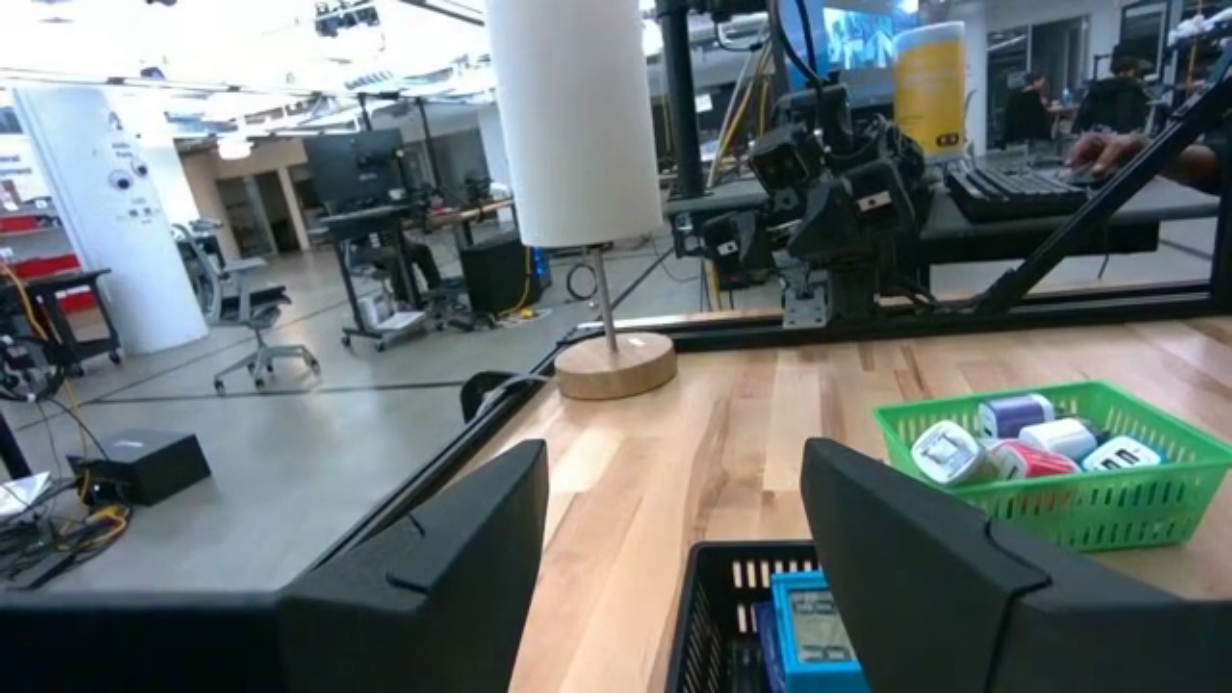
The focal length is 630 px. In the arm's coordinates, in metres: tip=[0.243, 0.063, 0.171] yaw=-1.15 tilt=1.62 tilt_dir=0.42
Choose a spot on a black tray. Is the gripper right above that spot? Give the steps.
Black tray: at (809, 626)
Where the gripper would land: below the picture
Error right in the picture ≈ 0.042 m
Error up in the picture ≈ 0.111 m
Picture right, in the arm's axes = (cos(yaw), sin(yaw)) = (cos(-1.15), sin(-1.15)) = (0.408, -0.913)
Picture up, in the arm's axes = (-sin(yaw), cos(yaw)) = (0.913, 0.408)
Move = error right * picture right + error up * picture up = 0.042 * (0.408, -0.913) + 0.111 * (0.913, 0.408) = (0.118, 0.007) m
New position = tip + move = (0.243, 0.063) + (0.118, 0.007) = (0.361, 0.070) m
Length of the move = sqrt(0.118^2 + 0.007^2) = 0.118 m
Lined up (within 0.02 m)? 0.118 >= 0.02, so no
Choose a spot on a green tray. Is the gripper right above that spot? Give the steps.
Green tray: at (1021, 441)
Where the gripper would land: below the picture
Error right in the picture ≈ 0.190 m
Error up in the picture ≈ 0.215 m
Picture right, in the arm's axes = (cos(yaw), sin(yaw)) = (cos(-1.15), sin(-1.15)) = (0.408, -0.913)
Picture up, in the arm's axes = (-sin(yaw), cos(yaw)) = (0.913, 0.408)
Move = error right * picture right + error up * picture up = 0.190 * (0.408, -0.913) + 0.215 * (0.913, 0.408) = (0.274, -0.086) m
New position = tip + move = (0.243, 0.063) + (0.274, -0.086) = (0.517, -0.023) m
Length of the move = sqrt(0.274^2 + (-0.086)^2) = 0.287 m
Lined up (within 0.02 m)? 0.287 >= 0.02, so no
